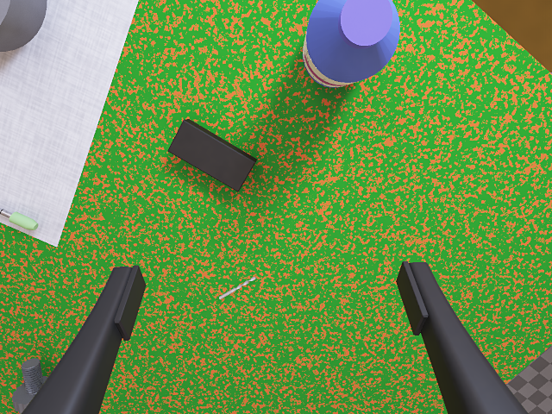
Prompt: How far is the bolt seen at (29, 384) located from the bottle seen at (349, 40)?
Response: 52.1 cm

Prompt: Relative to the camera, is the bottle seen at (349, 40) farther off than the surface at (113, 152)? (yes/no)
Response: No

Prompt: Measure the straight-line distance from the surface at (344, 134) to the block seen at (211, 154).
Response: 14.0 cm

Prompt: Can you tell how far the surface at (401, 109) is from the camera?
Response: 37.8 cm

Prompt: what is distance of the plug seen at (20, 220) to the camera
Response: 41.4 cm

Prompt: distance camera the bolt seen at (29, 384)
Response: 45.0 cm

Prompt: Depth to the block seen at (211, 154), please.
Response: 37.5 cm

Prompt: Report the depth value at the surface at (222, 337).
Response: 46.0 cm

